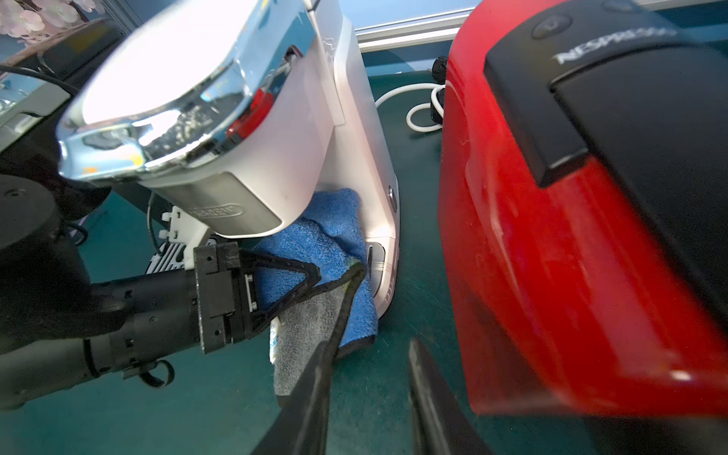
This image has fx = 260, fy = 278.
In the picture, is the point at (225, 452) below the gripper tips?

yep

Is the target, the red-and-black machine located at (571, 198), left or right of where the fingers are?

right

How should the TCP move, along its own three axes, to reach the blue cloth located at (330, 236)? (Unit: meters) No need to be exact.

left by 0.03 meters, down by 0.04 meters and forward by 0.16 meters

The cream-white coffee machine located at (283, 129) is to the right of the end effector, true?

nope

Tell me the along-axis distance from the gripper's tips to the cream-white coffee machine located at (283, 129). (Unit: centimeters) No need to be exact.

8 centimeters

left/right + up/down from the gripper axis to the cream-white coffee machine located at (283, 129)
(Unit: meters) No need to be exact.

left by 0.04 meters and up by 0.07 meters

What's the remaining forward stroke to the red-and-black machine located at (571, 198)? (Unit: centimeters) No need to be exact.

1 centimeter

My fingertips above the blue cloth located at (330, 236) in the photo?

nope

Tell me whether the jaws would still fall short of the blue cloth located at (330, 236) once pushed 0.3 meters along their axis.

nope

